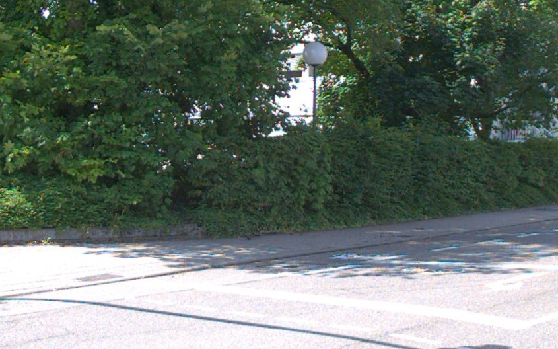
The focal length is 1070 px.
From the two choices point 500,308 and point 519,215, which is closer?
point 500,308

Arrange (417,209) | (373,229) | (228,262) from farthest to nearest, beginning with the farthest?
(417,209) > (373,229) > (228,262)

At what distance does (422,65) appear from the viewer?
3046 centimetres

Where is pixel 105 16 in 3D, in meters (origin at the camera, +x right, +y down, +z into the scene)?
(-3.29, -2.88, 20.09)

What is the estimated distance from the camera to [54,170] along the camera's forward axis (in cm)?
1853

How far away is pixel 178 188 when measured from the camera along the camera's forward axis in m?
21.0

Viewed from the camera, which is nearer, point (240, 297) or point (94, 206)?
point (240, 297)

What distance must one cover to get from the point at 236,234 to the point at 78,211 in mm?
3311

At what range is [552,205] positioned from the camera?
31.3m

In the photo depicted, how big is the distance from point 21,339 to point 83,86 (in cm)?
1003

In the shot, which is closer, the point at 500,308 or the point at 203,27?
the point at 500,308

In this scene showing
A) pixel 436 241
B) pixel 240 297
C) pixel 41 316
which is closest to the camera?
pixel 41 316

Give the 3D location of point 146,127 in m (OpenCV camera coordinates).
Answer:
(-2.38, -0.80, 19.05)

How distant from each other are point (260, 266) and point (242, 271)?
109 cm

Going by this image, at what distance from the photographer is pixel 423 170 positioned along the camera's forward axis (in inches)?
1063

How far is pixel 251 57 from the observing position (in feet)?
68.3

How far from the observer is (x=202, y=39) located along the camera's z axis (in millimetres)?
19742

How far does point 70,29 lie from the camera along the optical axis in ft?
65.0

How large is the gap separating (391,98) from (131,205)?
11617 mm

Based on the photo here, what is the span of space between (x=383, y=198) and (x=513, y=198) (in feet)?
26.0

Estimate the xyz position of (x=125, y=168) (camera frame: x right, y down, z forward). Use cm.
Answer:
(-279, -10, 1932)

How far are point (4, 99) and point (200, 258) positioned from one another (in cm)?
441

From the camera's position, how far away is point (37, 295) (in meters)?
12.6
